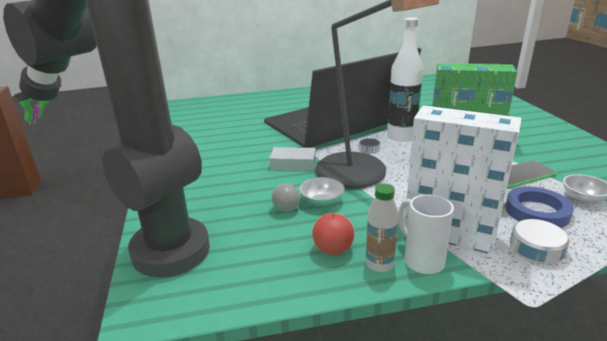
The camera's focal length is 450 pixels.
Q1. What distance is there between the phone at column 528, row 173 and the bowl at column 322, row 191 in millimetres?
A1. roughly 453mm

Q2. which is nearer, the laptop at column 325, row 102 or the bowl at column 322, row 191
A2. the bowl

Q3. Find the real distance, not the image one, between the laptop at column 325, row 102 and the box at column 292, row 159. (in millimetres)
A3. roughly 170mm

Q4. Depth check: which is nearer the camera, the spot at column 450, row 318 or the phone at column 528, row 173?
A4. the phone at column 528, row 173

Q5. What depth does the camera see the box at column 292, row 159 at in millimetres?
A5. roughly 1034mm

